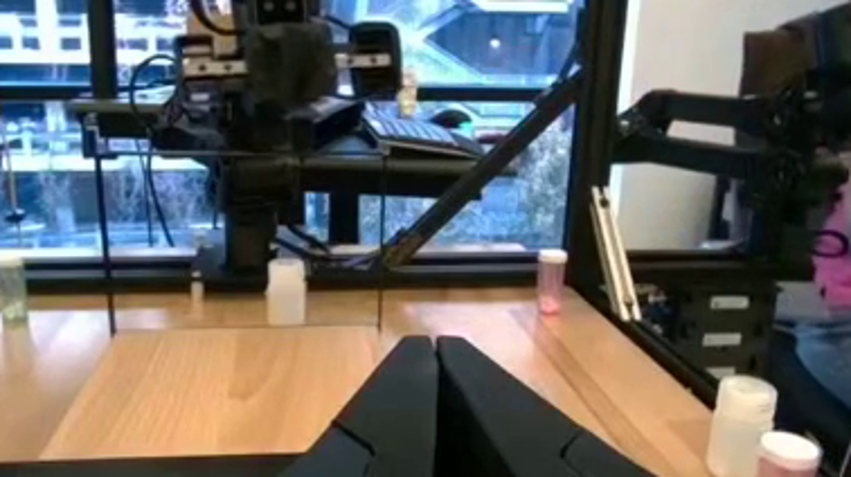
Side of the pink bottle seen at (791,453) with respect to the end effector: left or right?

right

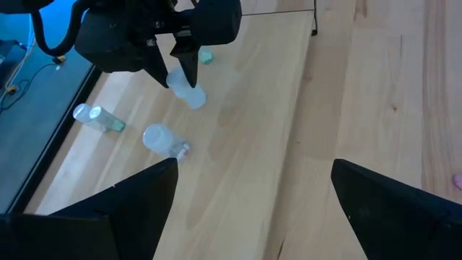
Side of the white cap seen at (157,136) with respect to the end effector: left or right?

left

